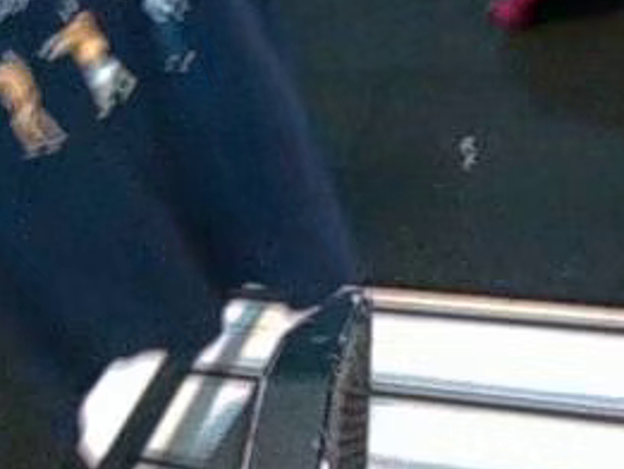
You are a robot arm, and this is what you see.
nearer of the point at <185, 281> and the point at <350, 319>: the point at <350, 319>
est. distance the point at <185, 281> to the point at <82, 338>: 3.0 inches
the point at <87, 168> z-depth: 23.2 inches
